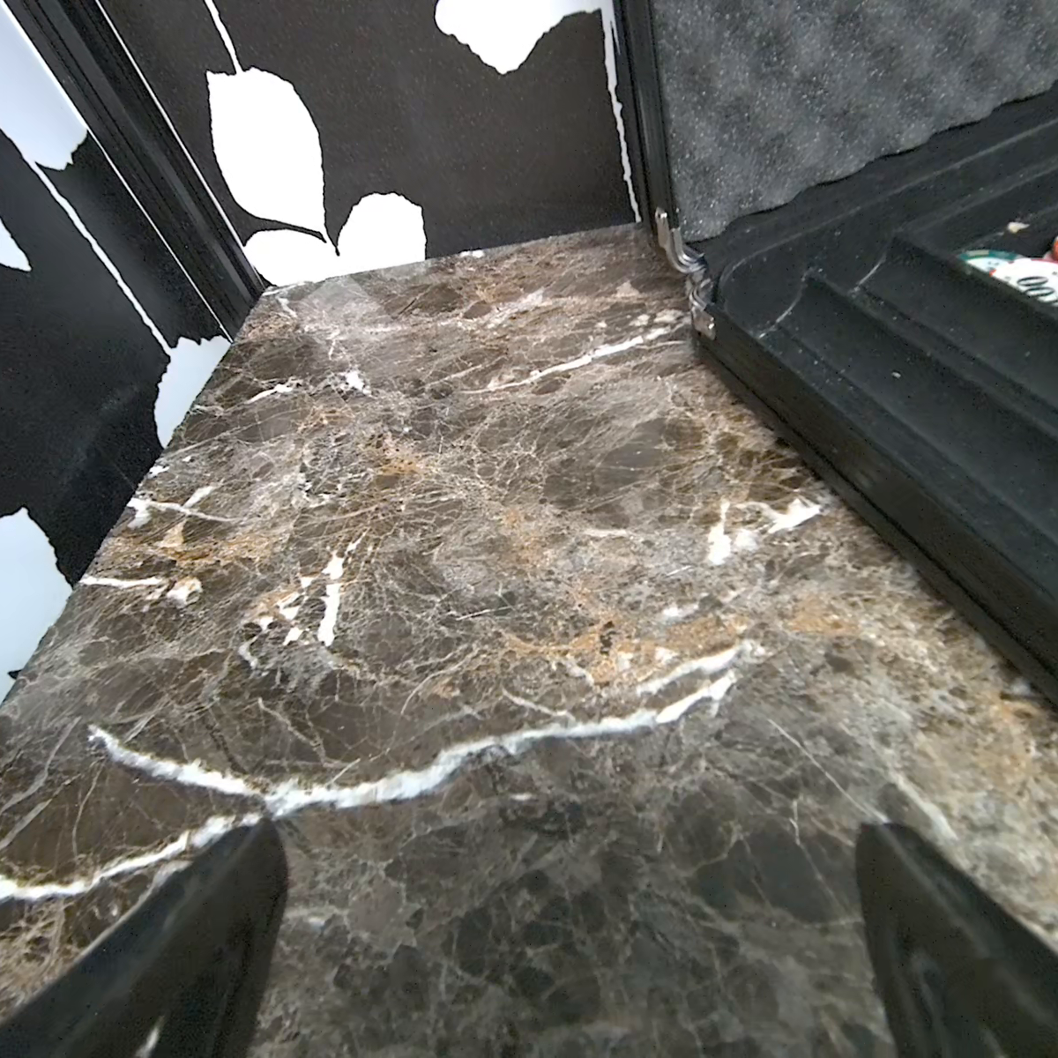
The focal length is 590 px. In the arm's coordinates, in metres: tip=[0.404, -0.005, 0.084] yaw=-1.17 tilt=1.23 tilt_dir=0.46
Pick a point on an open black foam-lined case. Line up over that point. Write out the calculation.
Open black foam-lined case: pixel (1017, 476)
Where the gripper would land: (618, 937)
Offset right in the image ≈ 0.135 m
Offset up in the image ≈ 0.105 m
Image right, in the arm's axes = (cos(yaw), sin(yaw)) = (cos(-1.17), sin(-1.17)) = (0.390, -0.921)
Image up, in the arm's axes = (-sin(yaw), cos(yaw)) = (0.921, 0.390)
Move = offset right · image right + offset up · image up = 0.135 · (0.390, -0.921) + 0.105 · (0.921, 0.390) = (0.149, -0.083) m
Goal = tip + move = (0.404, -0.005) + (0.149, -0.083) = (0.553, -0.088) m
Distance to move = √(0.149² + (-0.083)²) = 0.171 m
Lined up before moving (within 0.02 m)? 0.171 ≥ 0.02, so no
